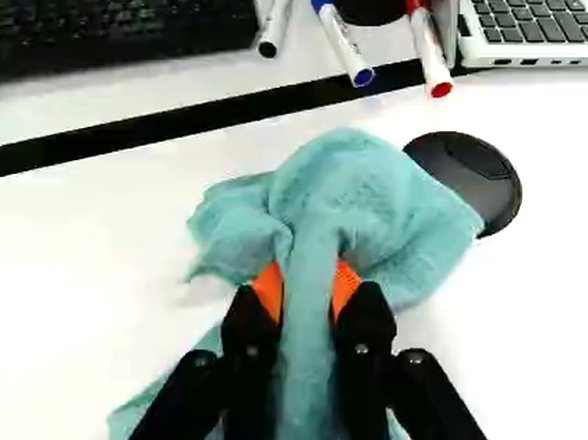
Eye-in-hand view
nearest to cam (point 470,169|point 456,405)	Point 456,405
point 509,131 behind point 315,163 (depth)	7.3 cm
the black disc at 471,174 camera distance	23.6 cm
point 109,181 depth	25.4 cm
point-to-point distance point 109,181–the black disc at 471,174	26.6 cm
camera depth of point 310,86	28.3 cm
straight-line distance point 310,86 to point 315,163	13.1 cm
